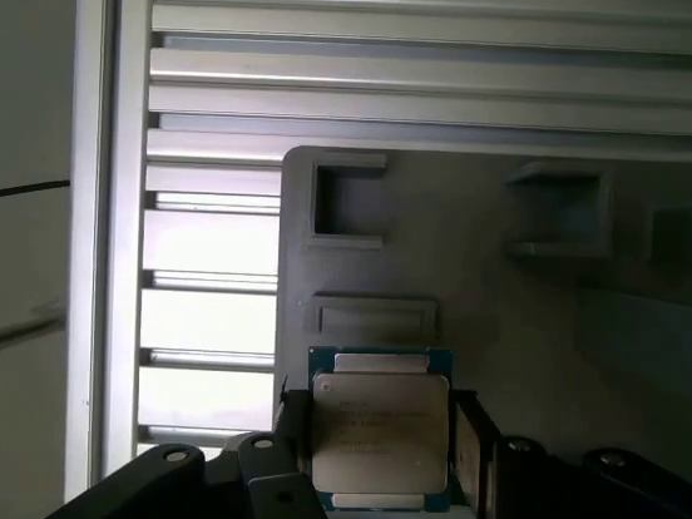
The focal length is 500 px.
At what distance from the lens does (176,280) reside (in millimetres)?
249

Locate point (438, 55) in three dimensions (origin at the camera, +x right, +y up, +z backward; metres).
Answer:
(0.045, 0.101, -0.243)

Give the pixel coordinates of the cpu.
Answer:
[380, 431]

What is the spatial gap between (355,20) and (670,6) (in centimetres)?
15.4

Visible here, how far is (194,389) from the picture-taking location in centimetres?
25.1

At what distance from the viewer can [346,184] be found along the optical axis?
238 millimetres

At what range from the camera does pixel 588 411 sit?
0.800 feet

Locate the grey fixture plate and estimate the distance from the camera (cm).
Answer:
(540, 314), 24.1 cm

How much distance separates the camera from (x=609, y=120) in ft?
0.80

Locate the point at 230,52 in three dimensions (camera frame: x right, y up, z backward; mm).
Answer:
(-57, 103, -243)

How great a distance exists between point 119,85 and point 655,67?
0.27 m

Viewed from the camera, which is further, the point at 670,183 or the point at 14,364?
the point at 14,364

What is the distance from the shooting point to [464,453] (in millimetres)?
138

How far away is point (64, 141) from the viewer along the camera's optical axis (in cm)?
107.9

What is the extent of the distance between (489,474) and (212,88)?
0.692 ft

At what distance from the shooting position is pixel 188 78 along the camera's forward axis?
24.4 centimetres

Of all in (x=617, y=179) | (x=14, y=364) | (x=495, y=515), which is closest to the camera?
(x=495, y=515)

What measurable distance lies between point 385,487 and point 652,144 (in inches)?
8.24

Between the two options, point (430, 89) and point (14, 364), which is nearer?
point (430, 89)
